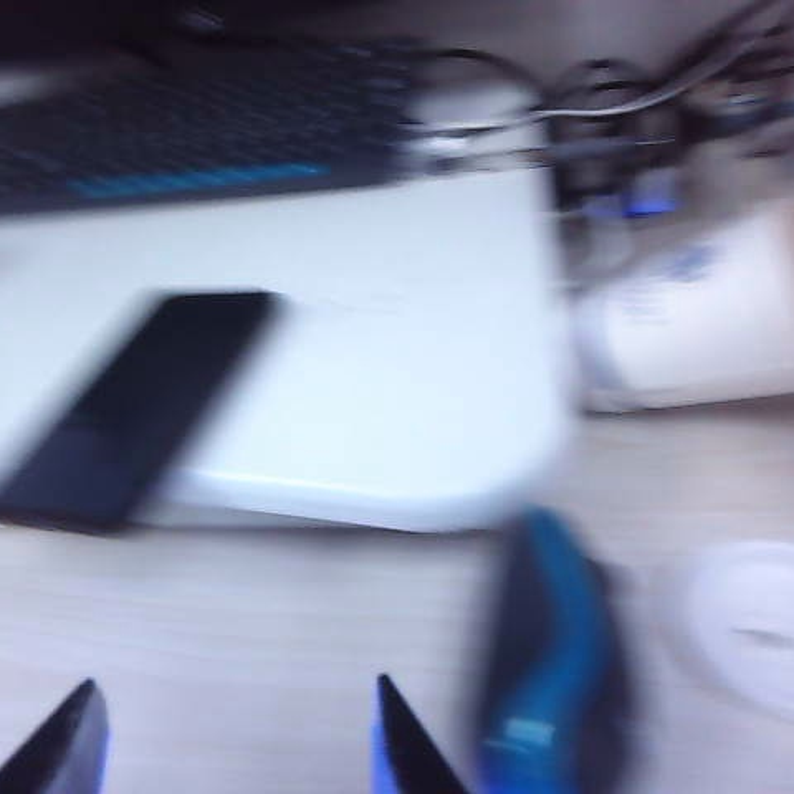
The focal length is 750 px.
1. Should a rope on the white cup be pulled leftwards to centre it in the frame?
yes
2. The arm nudges the white round lid directly toward the phone. In which image direction does the white round lid move, right or left?
left
3. To drag a cursor across this photo from the white cup to the phone, which way would you move the mouse, left or right?
left
4. Would you disagree or agree with calling it a mistake to say the white round lid is right of the gripper from the camera's view?
disagree
5. If you cropped rows off the bottom of the photo one at a time, which of the phone or the white cup would disappear first?
the phone
